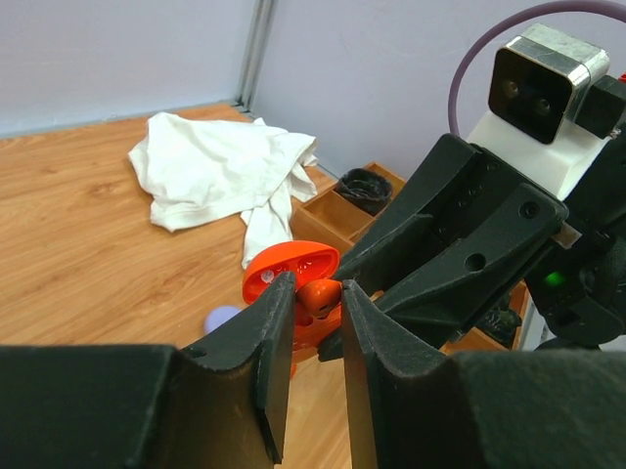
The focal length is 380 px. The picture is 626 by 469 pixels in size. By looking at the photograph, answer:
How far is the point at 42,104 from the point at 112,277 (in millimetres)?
339

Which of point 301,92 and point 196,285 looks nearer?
point 196,285

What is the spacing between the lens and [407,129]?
0.712 meters

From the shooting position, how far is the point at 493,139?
0.661 ft

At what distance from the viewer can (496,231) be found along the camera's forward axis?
0.567 feet

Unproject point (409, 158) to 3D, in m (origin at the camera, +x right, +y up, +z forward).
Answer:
(0.173, 0.152, 0.732)

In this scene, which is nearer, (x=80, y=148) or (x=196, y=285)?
(x=196, y=285)

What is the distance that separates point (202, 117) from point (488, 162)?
665 millimetres

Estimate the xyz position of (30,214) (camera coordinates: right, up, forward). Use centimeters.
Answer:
(-34.0, 2.8, 44.5)

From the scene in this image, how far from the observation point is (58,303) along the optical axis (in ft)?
1.243

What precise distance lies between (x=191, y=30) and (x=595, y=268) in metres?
0.720

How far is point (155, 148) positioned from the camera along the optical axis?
545mm

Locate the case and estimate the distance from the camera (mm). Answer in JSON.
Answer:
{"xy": [291, 266], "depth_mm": 161}

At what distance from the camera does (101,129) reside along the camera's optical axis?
0.611m

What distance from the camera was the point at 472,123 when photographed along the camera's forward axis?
0.641 metres

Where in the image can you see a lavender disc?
[223,319]

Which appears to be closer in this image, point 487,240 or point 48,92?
point 487,240

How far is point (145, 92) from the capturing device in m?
0.690

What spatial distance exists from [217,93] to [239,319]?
0.837m
